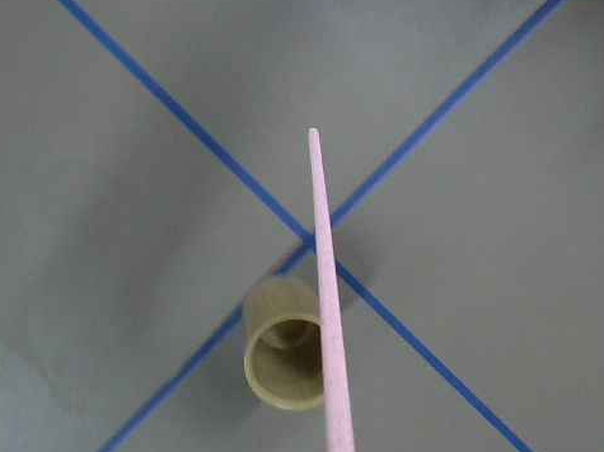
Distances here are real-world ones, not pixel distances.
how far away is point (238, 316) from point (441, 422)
24.7 centimetres.

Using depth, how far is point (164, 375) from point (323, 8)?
39.5 centimetres.

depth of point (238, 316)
59.5 centimetres.

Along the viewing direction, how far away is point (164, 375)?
59.9 centimetres.

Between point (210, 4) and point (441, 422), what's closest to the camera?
Point (210, 4).

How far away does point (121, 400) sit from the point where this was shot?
59.9 centimetres.

